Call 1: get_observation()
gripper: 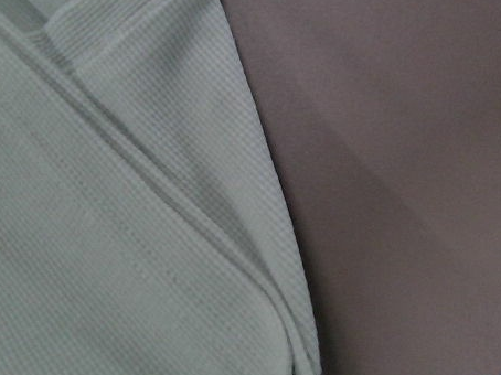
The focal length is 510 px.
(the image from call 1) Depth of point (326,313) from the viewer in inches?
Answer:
around 7.1 inches
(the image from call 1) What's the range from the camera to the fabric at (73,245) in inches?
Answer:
around 7.1 inches
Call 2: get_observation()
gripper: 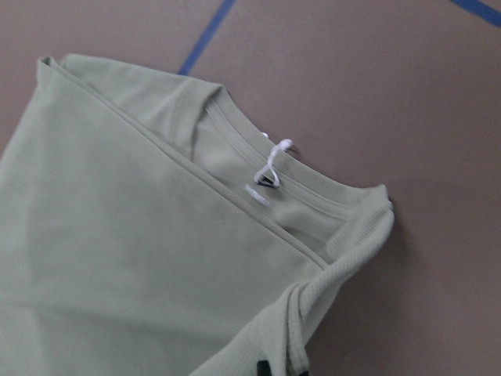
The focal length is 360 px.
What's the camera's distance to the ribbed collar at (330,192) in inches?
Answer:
around 11.2 inches
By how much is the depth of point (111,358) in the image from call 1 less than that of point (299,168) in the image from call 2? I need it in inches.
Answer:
4.7 inches
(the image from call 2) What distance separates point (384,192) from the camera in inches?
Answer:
around 10.8 inches
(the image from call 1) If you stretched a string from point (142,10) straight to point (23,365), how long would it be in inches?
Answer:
around 5.1 inches
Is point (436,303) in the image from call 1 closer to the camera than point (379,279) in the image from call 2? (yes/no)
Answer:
yes
